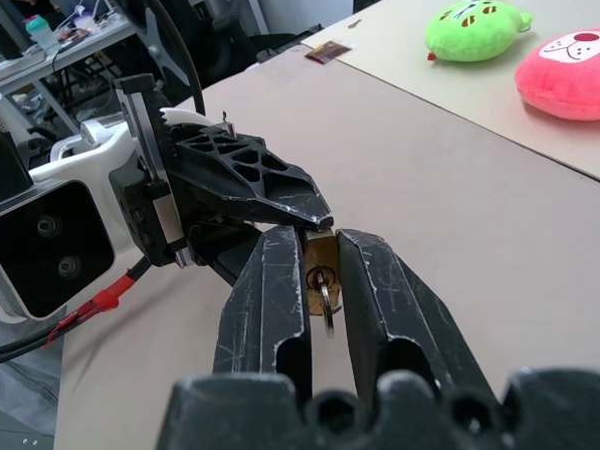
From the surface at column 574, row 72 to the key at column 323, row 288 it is 28.7 cm.
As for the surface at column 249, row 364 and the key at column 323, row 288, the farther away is the key at column 323, row 288.
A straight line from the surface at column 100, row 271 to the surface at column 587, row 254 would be 26.3 cm long.
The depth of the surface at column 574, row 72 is 28.1 cm.
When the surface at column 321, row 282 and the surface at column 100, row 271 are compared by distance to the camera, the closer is the surface at column 321, row 282.
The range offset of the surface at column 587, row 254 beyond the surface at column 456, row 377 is 17.6 cm.
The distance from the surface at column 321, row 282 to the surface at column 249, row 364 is 4.3 cm.
